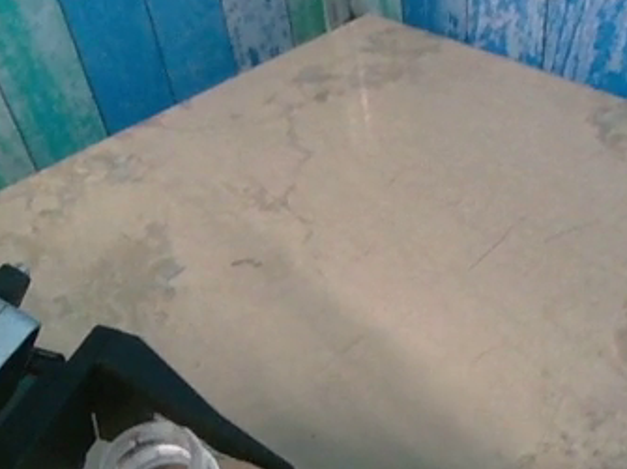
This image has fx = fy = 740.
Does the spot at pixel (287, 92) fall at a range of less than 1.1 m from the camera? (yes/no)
Yes.
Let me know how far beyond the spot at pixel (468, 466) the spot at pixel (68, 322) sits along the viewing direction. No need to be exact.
0.14 m.
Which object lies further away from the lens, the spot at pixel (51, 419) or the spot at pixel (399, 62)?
The spot at pixel (399, 62).
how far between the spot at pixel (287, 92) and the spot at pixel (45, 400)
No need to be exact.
0.52 m.
